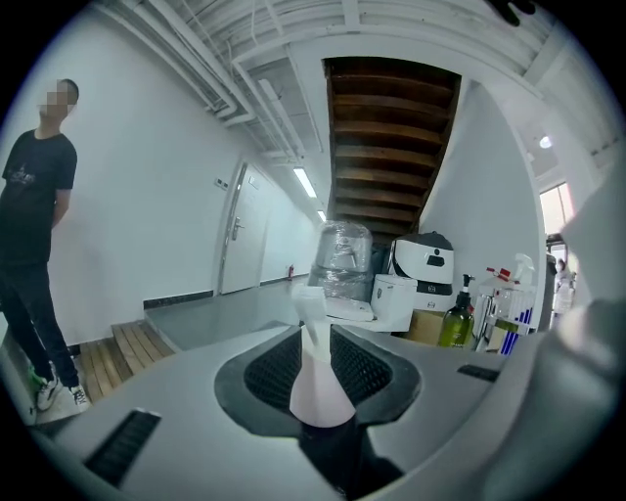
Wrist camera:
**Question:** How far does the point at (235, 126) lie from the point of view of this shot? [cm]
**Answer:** About 156.0 cm.

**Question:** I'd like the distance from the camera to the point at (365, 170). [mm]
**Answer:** I'd say 1634 mm.

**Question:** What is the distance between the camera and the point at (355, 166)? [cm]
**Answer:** The camera is 165.6 cm from the point at (355, 166).

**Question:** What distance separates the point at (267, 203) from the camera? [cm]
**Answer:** Looks like 269.0 cm.

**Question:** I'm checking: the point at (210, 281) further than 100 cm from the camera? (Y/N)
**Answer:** Y

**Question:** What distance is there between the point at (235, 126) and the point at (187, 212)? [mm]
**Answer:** It's about 1394 mm.

